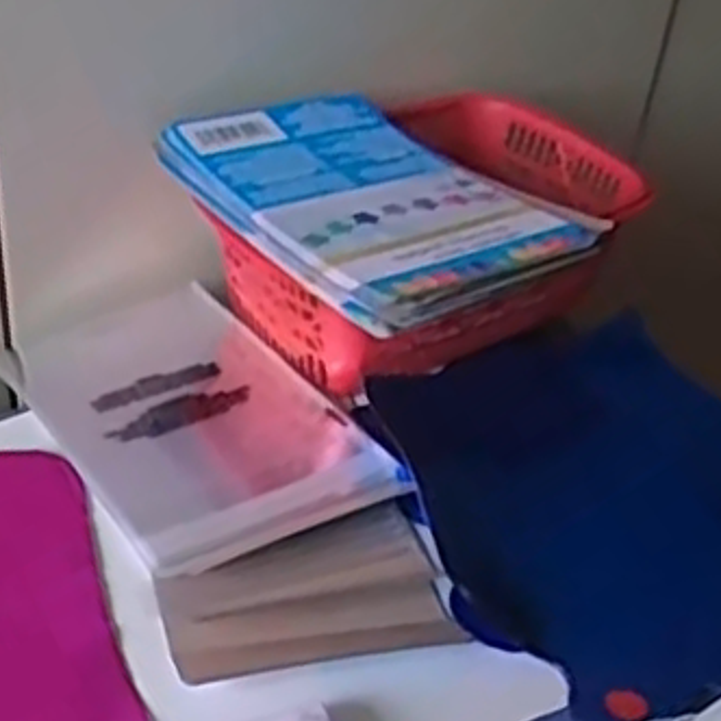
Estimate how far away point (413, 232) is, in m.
0.570
